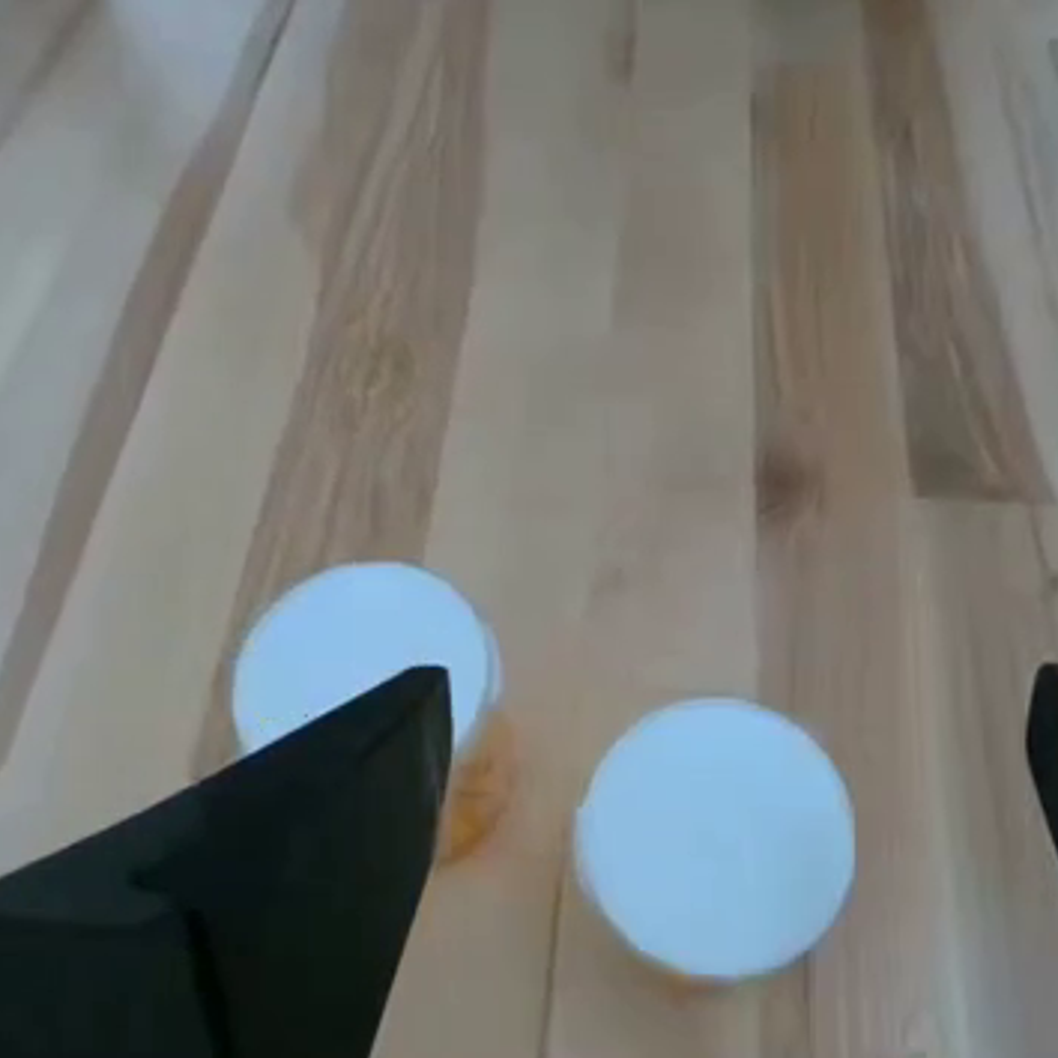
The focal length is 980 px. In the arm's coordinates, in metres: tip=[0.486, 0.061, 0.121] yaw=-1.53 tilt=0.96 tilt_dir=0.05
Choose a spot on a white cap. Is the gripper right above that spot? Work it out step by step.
White cap: pixel (712, 817)
Where the gripper would land: (728, 859)
Offset right in the image: about -0.003 m
Offset up in the image: about 0.007 m
Image right, in the arm's axes = (cos(yaw), sin(yaw)) = (cos(-1.53), sin(-1.53)) = (0.041, -0.999)
Image up, in the arm's axes = (-sin(yaw), cos(yaw)) = (0.999, 0.041)
Move = offset right * image right + offset up * image up = -0.003 * (0.041, -0.999) + 0.007 * (0.999, 0.041) = (0.007, 0.003) m
Target = tip + move = (0.486, 0.061) + (0.007, 0.003) = (0.493, 0.064) m
Distance to move = sqrt(0.007^2 + 0.003^2) = 0.008 m
Lined up (within 0.02 m)? 0.008 < 0.02, so yes
